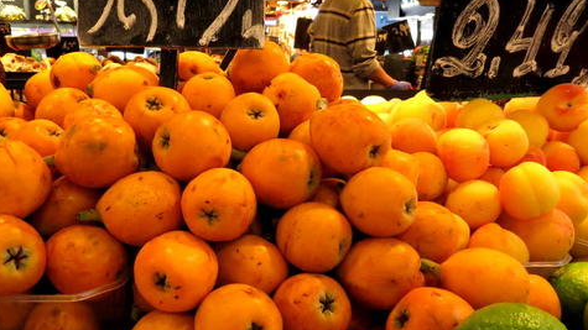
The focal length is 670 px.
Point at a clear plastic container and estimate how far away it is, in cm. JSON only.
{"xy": [51, 328], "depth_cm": 45.2}
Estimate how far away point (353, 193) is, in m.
0.461
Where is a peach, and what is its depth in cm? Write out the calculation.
Location: (544, 235)
Endpoints: (500, 223), (573, 242)
Apparent size = √((573 - 500)² + (242 - 223)²) = 75 px
True size ≈ 6.0 cm
Distance from the camera = focal length × true size / apparent size = 670 × 6.0 / 75 = 53.6 cm
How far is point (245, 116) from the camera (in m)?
0.489
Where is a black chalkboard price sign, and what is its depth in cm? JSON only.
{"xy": [523, 15], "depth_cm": 62.8}
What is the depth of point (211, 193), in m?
0.435
